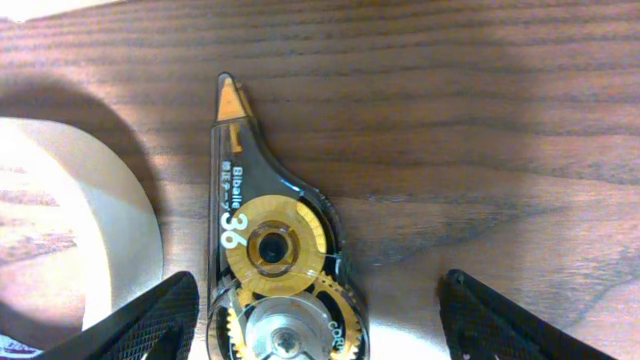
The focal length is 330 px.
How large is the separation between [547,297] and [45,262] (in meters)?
0.165

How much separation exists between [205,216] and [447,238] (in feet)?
0.247

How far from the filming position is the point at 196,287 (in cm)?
9.5

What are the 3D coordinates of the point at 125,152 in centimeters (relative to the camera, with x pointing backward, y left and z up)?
(-10.6, 6.3, 0.9)

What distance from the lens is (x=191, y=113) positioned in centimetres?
10.2

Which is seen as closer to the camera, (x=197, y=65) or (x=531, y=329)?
(x=531, y=329)

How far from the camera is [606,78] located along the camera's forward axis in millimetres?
86

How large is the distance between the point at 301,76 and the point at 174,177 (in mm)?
52

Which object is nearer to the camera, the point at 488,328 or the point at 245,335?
the point at 488,328

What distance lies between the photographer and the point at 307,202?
0.087m

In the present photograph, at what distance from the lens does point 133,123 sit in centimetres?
10.5

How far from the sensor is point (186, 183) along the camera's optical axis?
104mm

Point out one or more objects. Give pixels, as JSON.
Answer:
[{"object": "clear correction-tape dispenser", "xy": [267, 249]}, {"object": "white tape roll", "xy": [69, 230]}]

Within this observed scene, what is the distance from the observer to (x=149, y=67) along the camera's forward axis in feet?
0.335

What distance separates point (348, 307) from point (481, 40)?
0.274 feet

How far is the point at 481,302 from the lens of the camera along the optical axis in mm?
75

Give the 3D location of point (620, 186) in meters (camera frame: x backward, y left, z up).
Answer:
(-0.088, -0.083, -0.002)
